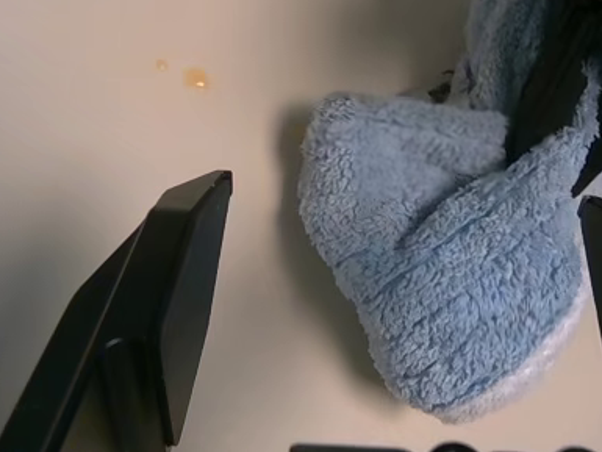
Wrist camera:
In the real scene, point (574, 7) and point (444, 355) are separated by 4.9 inches, point to point.
